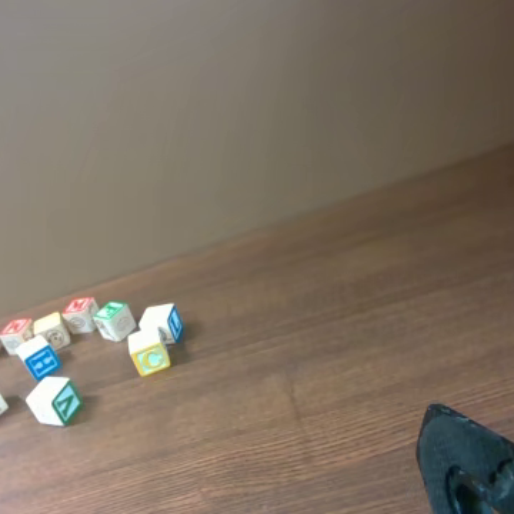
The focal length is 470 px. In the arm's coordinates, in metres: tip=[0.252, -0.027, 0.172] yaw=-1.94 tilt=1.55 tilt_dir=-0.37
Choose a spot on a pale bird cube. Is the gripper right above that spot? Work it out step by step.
Pale bird cube: at (147, 349)
Going straight down, the gripper lands: below the picture
Offset right in the picture: about -0.099 m
Offset up in the picture: about 0.274 m
Picture right, in the arm's axes = (cos(yaw), sin(yaw)) = (cos(-1.94), sin(-1.94)) = (-0.361, -0.933)
Picture up, in the arm's axes = (-sin(yaw), cos(yaw)) = (0.933, -0.361)
Move = offset right * picture right + offset up * picture up = -0.099 * (-0.361, -0.933) + 0.274 * (0.933, -0.361) = (0.291, -0.007) m
Target = tip + move = (0.252, -0.027) + (0.291, -0.007) = (0.543, -0.034) m
Length of the move = sqrt(0.291^2 + (-0.007)^2) = 0.291 m
Lined up (within 0.02 m)? 0.291 >= 0.02, so no
